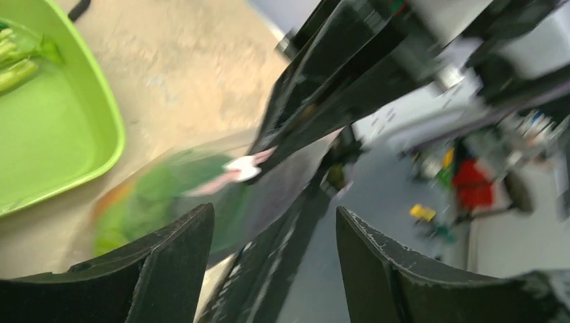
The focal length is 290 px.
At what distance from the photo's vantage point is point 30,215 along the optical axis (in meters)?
0.351

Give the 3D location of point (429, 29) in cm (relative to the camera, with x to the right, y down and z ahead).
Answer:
(6.4, -6.0, 13.0)

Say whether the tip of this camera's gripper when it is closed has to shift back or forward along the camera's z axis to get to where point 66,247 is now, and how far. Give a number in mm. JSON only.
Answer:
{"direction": "forward", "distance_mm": 212}

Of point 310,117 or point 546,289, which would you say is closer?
point 546,289

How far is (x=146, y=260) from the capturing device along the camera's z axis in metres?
0.078

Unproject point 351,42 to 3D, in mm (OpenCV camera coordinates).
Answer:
(30, -57, 137)

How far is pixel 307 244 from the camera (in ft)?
1.852

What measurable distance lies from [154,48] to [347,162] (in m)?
0.415

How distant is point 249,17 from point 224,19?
0.244ft

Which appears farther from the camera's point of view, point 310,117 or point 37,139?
point 37,139

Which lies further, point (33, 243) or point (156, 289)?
point (33, 243)

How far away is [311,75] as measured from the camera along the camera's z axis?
5.98 inches

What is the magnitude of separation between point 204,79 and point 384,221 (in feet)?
1.734

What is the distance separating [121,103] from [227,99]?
0.624 feet

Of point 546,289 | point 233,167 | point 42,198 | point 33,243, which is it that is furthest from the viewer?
point 33,243

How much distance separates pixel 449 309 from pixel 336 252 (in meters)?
0.578

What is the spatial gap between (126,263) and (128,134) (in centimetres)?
43.4

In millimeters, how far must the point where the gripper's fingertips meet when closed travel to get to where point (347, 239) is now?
44

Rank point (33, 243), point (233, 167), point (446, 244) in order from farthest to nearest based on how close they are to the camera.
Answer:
point (446, 244) → point (33, 243) → point (233, 167)

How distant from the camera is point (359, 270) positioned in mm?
99

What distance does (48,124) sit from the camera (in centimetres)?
38.8

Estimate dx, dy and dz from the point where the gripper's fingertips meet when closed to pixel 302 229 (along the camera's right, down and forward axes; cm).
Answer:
(3.5, 10.7, 42.1)

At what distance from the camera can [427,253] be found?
77.4 centimetres

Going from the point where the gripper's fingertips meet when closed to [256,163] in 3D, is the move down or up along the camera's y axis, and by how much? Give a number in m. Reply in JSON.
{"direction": "up", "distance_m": 0.024}

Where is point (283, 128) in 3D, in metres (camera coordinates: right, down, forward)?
(-0.003, -0.020, 0.168)

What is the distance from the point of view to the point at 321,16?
0.161 meters

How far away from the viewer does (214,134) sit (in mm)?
537
